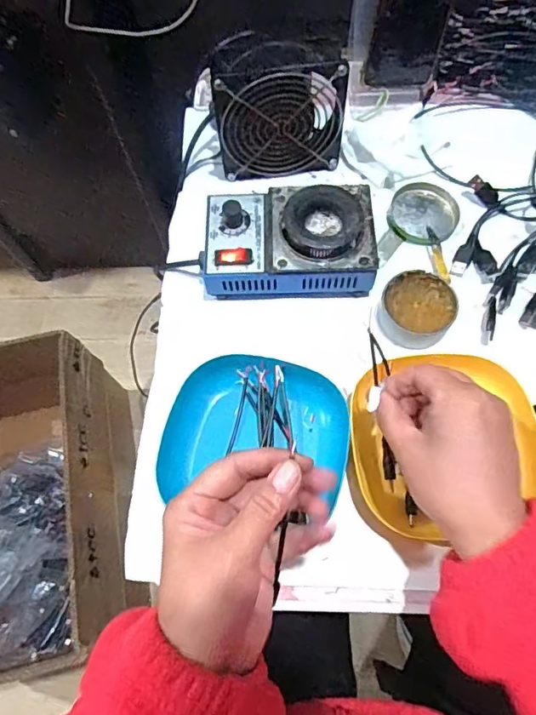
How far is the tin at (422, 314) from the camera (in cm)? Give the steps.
Opposite edges: (376, 310), (458, 310)
Actual size ≈ 7.1 cm
Size in the image = 458 - 376 = 82 px
Focal length ≈ 510 px
Distance from the camera = focal length × actual size / size in the image = 510 × 7.1 / 82 = 44.2 cm
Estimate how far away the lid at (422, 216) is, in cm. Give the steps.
Opposite edges: (386, 214), (460, 214)
Actual size ≈ 7.2 cm
Size in the image = 460 - 386 = 74 px
Distance from the camera = focal length × actual size / size in the image = 510 × 7.2 / 74 = 49.6 cm
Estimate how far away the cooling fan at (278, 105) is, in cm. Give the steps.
Opposite edges: (255, 31), (255, 178)
Actual size ≈ 13.7 cm
Size in the image = 178 - 31 = 147 px
Distance from the camera = focal length × actual size / size in the image = 510 × 13.7 / 147 = 47.5 cm
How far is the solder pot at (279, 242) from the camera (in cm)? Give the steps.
Opposite edges: (204, 245), (376, 242)
Actual size ≈ 15.6 cm
Size in the image = √((376 - 204)² + (245 - 242)²) = 172 px
Distance from the camera = focal length × actual size / size in the image = 510 × 15.6 / 172 = 46.3 cm
